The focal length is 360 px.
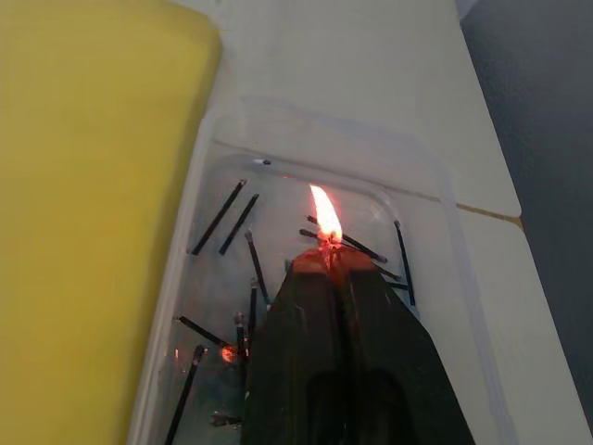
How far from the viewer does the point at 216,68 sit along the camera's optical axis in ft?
0.886

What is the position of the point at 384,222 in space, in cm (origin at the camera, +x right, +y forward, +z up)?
(5.9, 24.3, -0.2)

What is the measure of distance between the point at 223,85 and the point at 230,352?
19.8cm

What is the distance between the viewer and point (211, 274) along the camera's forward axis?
18.7 centimetres

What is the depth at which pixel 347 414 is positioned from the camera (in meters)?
0.065

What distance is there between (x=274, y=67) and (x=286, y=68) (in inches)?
0.46

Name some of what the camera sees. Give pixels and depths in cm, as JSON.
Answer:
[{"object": "burning match", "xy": [323, 242], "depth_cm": 10.5}]

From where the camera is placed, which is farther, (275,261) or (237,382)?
(275,261)

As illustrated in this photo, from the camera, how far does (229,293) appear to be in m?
0.184

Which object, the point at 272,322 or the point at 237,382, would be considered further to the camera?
the point at 237,382

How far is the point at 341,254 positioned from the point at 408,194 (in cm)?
17.9

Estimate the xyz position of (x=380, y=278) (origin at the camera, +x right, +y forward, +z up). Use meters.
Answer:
(0.018, 0.078, -0.013)

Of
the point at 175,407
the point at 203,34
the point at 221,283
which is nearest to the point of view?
the point at 175,407

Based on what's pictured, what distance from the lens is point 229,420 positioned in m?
0.157

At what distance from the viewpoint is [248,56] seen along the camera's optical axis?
30.7 centimetres

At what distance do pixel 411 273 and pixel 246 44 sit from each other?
237mm

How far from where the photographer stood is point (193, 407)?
156 millimetres

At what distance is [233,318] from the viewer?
0.585ft
